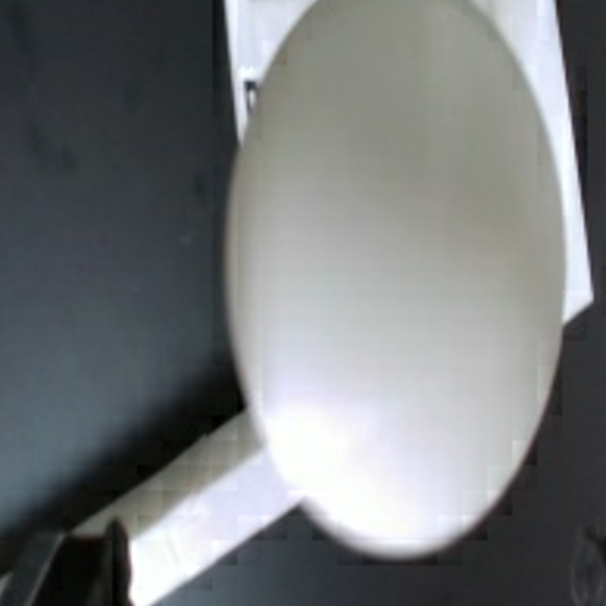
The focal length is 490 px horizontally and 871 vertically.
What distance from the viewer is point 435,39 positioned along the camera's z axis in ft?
0.245

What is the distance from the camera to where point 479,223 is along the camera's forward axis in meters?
0.070

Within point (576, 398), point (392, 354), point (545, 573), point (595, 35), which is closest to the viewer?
point (392, 354)

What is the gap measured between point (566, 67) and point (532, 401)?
0.537 ft

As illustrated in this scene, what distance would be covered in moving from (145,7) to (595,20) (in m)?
0.184

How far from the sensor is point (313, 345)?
0.072m

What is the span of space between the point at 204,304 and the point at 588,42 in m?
0.177

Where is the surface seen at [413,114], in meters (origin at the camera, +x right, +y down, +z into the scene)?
(0.016, -0.015, 0.071)

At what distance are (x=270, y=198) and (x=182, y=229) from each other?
15.3 centimetres

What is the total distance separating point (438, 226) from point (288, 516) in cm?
19.6

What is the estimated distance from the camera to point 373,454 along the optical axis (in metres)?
0.072

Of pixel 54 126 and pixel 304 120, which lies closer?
pixel 304 120

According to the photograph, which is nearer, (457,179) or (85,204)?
(457,179)

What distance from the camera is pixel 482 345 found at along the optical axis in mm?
70

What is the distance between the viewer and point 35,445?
24.3cm

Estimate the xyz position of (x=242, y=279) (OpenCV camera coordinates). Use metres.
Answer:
(-0.010, -0.002, 0.081)

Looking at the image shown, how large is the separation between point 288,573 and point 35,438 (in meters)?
0.129

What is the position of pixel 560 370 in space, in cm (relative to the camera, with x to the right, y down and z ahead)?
(12.4, 1.8, 23.4)

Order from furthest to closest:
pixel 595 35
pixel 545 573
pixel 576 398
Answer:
pixel 545 573, pixel 576 398, pixel 595 35

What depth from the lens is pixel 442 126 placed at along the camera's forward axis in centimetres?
7.1

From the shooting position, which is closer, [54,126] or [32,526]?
[54,126]

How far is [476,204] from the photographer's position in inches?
2.77

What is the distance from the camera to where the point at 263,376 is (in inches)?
3.11
